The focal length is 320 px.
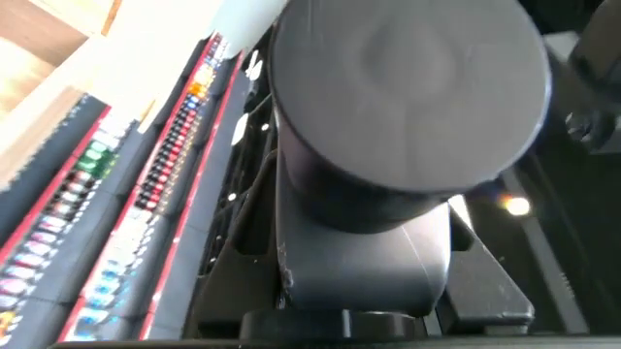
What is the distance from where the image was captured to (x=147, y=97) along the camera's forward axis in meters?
0.877

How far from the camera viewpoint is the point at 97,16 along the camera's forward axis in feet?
2.346

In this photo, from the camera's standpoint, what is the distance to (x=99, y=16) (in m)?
0.715

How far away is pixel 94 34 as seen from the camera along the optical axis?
691 mm
